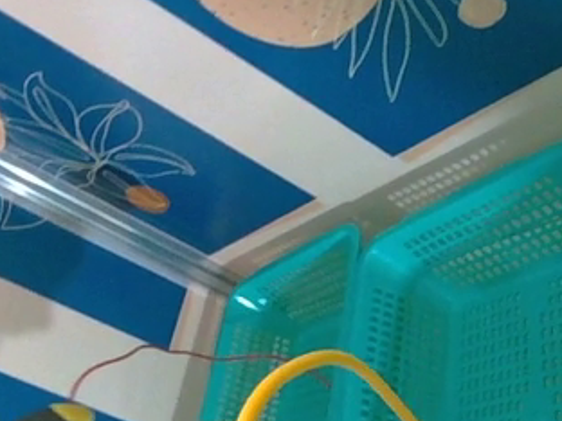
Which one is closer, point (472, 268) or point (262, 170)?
point (472, 268)

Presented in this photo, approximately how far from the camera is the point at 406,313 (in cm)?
71.9

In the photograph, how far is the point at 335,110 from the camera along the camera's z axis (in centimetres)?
69.0

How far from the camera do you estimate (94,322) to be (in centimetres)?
92.1

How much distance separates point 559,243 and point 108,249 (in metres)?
0.579

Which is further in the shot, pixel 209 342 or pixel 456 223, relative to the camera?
pixel 209 342

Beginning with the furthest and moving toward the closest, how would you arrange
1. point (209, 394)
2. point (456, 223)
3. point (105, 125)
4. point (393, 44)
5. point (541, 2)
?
point (209, 394) > point (105, 125) > point (456, 223) > point (393, 44) > point (541, 2)

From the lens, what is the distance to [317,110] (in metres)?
0.695

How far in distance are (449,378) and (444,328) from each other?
0.053m

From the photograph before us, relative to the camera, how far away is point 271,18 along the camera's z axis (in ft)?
1.985

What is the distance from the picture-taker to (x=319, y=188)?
0.809m

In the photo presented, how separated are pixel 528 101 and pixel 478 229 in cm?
12.2

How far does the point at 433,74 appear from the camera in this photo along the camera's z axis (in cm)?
62.2

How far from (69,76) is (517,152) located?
0.453 m

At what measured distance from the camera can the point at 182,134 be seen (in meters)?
0.773

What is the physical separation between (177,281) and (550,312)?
536 millimetres

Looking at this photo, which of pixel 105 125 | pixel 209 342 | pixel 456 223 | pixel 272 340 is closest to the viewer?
pixel 456 223

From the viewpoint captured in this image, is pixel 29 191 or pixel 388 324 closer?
pixel 388 324

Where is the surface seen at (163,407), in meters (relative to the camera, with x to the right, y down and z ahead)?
(-0.159, 0.264, 0.939)

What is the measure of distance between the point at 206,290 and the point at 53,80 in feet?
1.358

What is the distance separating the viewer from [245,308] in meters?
0.931

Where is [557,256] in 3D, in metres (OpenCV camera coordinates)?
(0.245, 0.041, 0.652)

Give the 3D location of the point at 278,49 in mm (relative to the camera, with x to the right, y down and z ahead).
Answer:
(-3, -144, 633)
